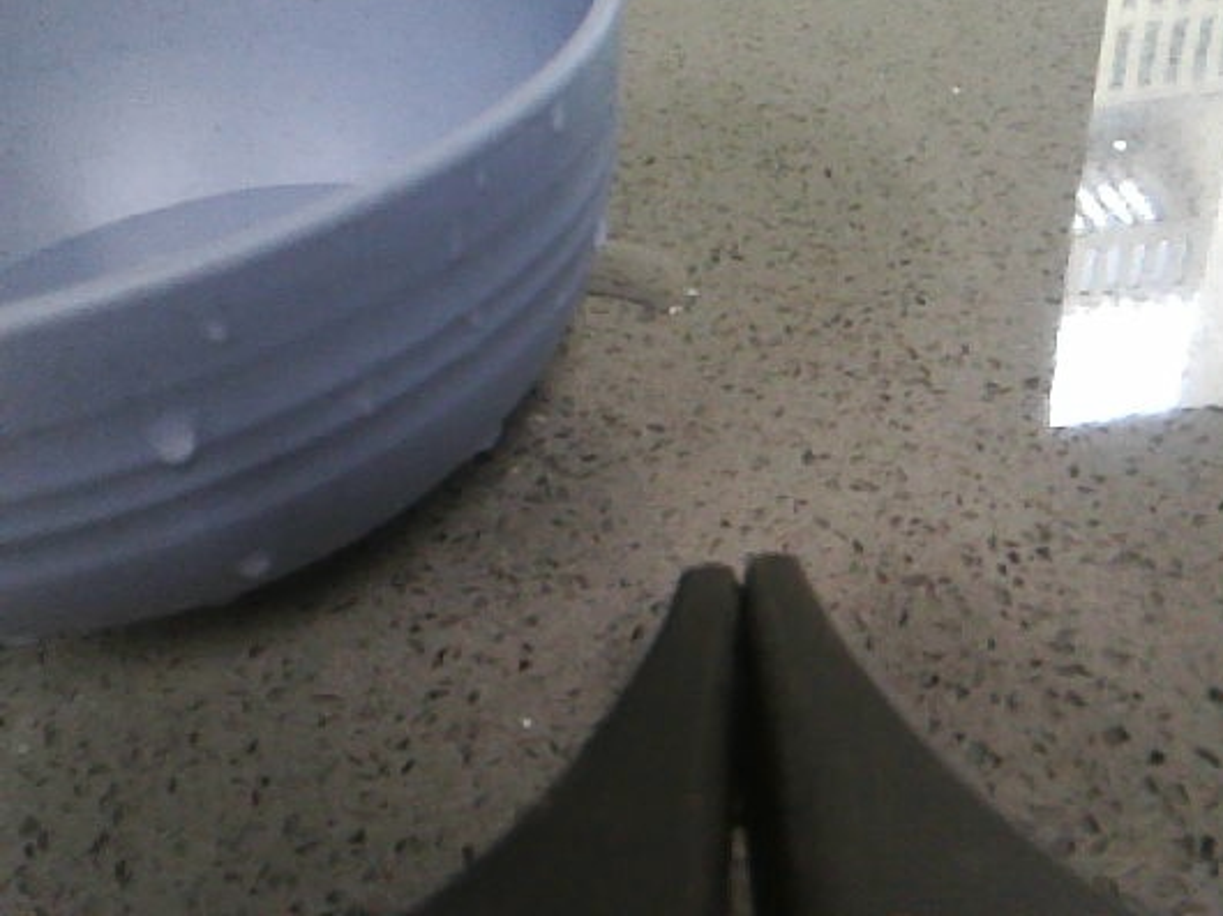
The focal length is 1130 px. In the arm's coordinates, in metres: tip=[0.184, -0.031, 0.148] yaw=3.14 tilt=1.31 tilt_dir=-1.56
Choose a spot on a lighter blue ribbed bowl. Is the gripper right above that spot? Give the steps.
Lighter blue ribbed bowl: pixel (257, 250)
Going straight down, the gripper lands at: (774, 809)
Offset right in the image ≈ -0.043 m
Offset up in the image ≈ 0.017 m
Image right, in the arm's axes = (cos(yaw), sin(yaw)) = (cos(3.14), sin(3.14)) = (-1.000, 0.002)
Image up, in the arm's axes = (-sin(yaw), cos(yaw)) = (-0.002, -1.000)
Move = offset right × image right + offset up × image up = -0.043 × (-1.000, 0.002) + 0.017 × (-0.002, -1.000) = (0.043, -0.017) m
New position = tip + move = (0.184, -0.031) + (0.043, -0.017) = (0.227, -0.048) m
Distance to move = √(0.043² + (-0.017)²) = 0.046 m
Lined up (within 0.02 m)? 0.046 ≥ 0.02, so no
